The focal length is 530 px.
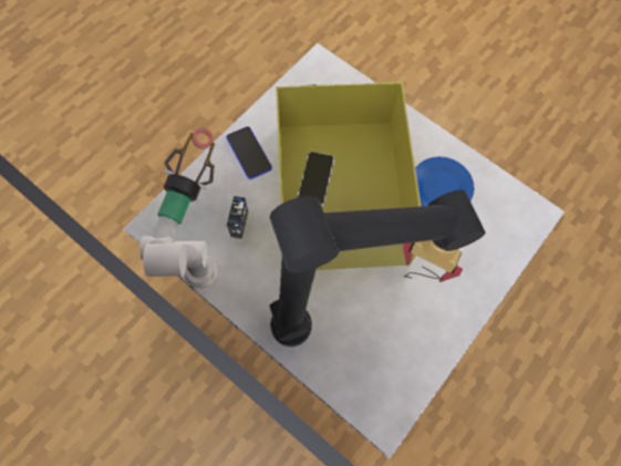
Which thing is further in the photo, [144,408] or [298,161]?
[144,408]

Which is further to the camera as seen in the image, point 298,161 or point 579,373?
point 579,373

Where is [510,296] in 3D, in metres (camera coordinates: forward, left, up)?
(1.942, -0.732, -0.230)

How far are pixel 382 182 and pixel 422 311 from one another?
13.39 inches

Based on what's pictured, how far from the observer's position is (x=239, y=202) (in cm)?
123.5

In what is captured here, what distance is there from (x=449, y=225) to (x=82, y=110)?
185.8cm

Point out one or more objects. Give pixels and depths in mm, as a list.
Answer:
- phone (317, 176): 1343 mm
- box (237, 217): 1221 mm
- plate (442, 178): 1354 mm

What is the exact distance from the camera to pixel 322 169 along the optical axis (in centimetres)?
135.0

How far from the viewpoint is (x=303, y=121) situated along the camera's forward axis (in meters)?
1.383

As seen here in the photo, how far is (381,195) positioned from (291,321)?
0.451 meters

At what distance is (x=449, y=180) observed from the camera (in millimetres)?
1352

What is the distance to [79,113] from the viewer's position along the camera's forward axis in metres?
2.192

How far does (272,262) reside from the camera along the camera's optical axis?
1270mm

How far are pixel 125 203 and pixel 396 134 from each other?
1.174 meters

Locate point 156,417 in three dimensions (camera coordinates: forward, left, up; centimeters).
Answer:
(177.4, 50.7, -60.9)

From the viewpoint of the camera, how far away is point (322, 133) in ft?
4.586

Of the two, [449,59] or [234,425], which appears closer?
[234,425]

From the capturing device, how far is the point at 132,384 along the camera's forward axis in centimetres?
181.1
